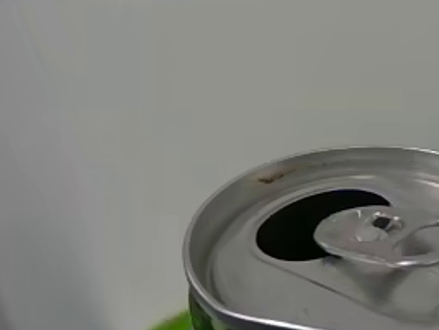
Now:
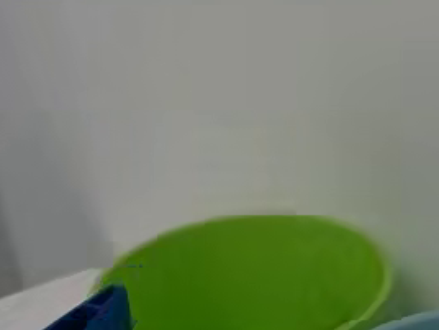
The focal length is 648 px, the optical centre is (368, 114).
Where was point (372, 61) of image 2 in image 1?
[360, 128]
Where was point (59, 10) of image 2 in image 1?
[58, 99]
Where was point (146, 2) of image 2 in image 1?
[142, 87]
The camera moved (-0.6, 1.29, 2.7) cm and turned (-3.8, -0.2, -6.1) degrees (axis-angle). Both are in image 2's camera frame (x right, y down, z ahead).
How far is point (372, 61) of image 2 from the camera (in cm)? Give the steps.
Same point in image 1: (360, 128)
Lens distortion: small
With the camera's turn undone = (360, 128) rotated by (3.8, 0.2, 6.1) degrees = (363, 84)
Parallax in y = 84 − 61 = 23 px
Pixels from centre = 84 − 114 = -30 px
Depth = (focal length × move down − pixels from centre × move ahead) ÷ parallax = (648 × 1.29 − (-30) × 2.7) ÷ 23 = (835.92 − (-81)) ÷ 23 = 916.92 ÷ 23 = 39.9 cm
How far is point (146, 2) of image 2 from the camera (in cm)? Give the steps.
Same point in image 1: (142, 87)
Lens distortion: small
With the camera's turn undone = (142, 87) rotated by (3.8, 0.2, 6.1) degrees = (150, 20)
Parallax in y = 20 − 2 = 18 px
Pixels from centre = 20 − 114 = -94 px
Depth = (focal length × move down − pixels from centre × move ahead) ÷ parallax = (648 × 1.29 − (-94) × 2.7) ÷ 18 = (835.92 − (-253.8)) ÷ 18 = 1089.72 ÷ 18 = 60.5 cm
